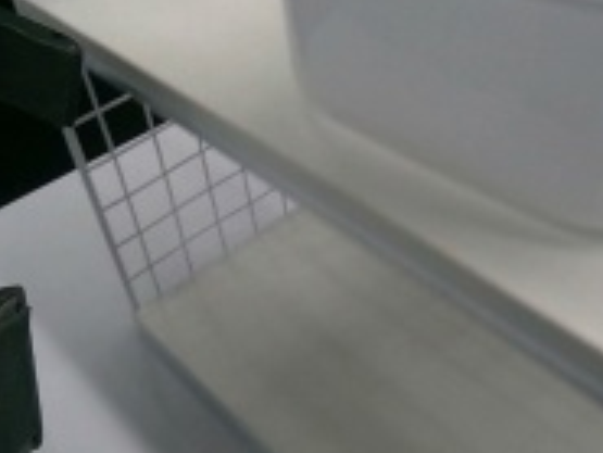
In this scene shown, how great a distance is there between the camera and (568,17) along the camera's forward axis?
0.430 feet

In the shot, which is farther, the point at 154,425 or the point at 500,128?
the point at 154,425

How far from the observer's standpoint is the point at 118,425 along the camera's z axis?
37.1 cm

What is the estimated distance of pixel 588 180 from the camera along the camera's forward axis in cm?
14.8

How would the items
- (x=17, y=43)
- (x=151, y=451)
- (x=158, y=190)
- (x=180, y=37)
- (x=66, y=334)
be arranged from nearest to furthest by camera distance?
1. (x=17, y=43)
2. (x=180, y=37)
3. (x=151, y=451)
4. (x=66, y=334)
5. (x=158, y=190)

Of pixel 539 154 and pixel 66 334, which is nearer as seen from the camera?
pixel 539 154

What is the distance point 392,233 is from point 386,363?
0.211 metres

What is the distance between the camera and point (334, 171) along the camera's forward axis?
182mm

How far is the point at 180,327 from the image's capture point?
399mm

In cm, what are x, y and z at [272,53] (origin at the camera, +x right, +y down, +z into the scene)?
(-0.9, -5.6, 23.4)

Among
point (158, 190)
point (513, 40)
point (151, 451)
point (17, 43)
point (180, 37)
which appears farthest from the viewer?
point (158, 190)

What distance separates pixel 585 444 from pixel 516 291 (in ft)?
0.693

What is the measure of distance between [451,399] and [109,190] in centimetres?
30.1

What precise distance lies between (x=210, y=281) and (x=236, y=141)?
0.750ft

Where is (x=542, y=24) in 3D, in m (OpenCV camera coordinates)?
(0.046, -0.038, 0.136)

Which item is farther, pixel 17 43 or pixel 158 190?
pixel 158 190

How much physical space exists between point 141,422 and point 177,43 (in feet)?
0.695

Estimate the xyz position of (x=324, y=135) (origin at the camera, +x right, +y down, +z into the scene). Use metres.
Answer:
(0.006, -0.025, 0.195)

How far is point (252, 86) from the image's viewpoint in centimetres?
21.9

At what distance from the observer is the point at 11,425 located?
0.245 ft

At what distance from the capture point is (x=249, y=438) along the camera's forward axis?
1.130ft

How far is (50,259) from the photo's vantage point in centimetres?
47.6

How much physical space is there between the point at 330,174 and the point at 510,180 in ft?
0.147
